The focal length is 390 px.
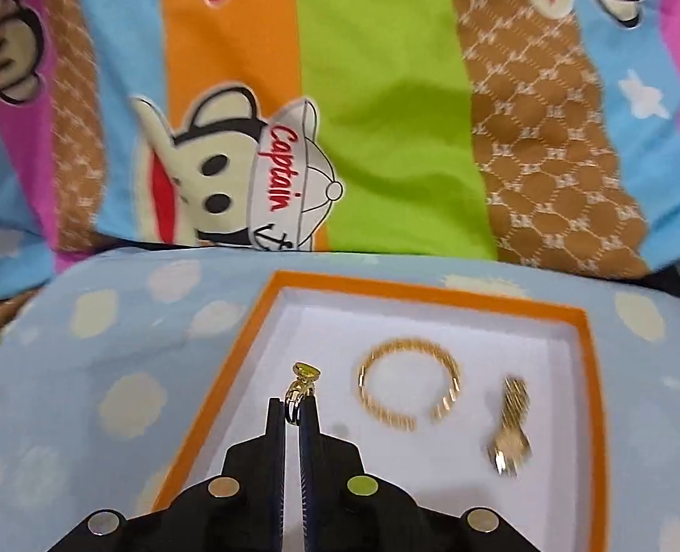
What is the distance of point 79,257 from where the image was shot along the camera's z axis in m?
0.420

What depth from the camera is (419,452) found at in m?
0.185

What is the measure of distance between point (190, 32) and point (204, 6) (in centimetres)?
3.1

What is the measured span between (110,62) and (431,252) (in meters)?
0.363

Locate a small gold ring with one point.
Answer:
(303, 382)

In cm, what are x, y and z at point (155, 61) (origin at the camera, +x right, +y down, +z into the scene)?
(-16.8, -21.4, 30.2)

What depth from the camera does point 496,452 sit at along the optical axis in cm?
17.4

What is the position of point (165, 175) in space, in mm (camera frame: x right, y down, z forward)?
(-168, -103, 346)

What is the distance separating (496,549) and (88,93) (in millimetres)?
526

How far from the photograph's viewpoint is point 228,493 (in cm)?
7.0

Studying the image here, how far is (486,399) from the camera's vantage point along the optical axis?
202mm

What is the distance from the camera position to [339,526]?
6.9cm

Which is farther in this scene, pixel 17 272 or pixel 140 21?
pixel 17 272

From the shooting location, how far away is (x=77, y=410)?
21.3 centimetres

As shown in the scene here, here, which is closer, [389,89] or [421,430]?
[421,430]

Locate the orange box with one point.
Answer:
(596,396)

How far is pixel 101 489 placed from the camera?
0.171 meters

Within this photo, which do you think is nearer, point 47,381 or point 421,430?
point 421,430

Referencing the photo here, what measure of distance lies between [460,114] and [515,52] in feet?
0.297
